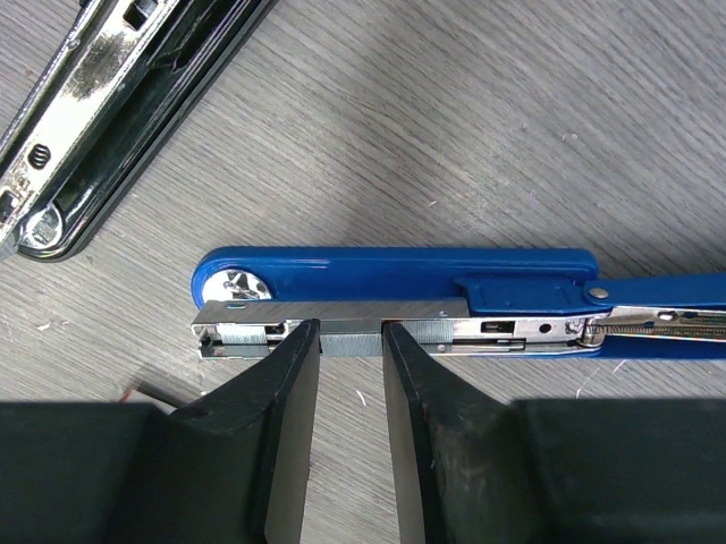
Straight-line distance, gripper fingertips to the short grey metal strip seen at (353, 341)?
The short grey metal strip seen at (353, 341) is 0.7 centimeters away.
